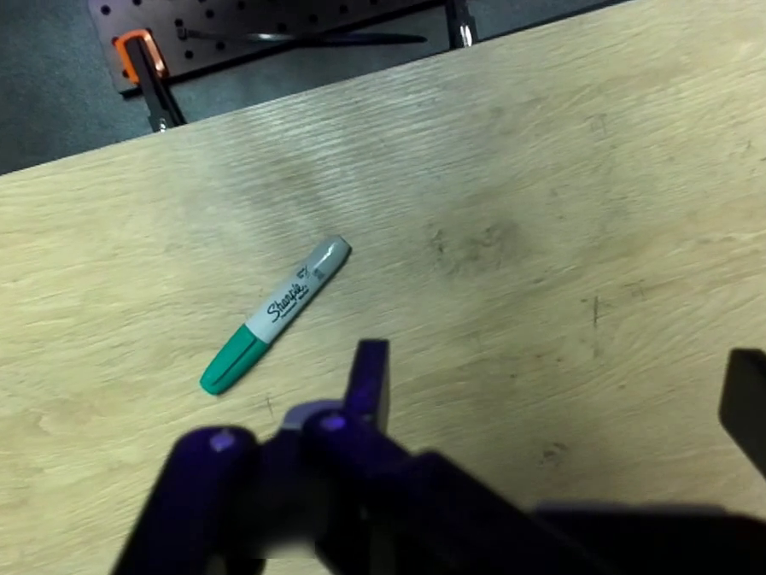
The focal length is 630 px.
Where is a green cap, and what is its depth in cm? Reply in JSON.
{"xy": [241, 353], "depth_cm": 42.8}
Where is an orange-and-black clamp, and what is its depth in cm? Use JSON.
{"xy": [138, 52], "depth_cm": 49.2}
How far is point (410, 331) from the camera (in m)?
0.442
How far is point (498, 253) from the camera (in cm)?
44.4
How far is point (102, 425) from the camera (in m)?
0.435
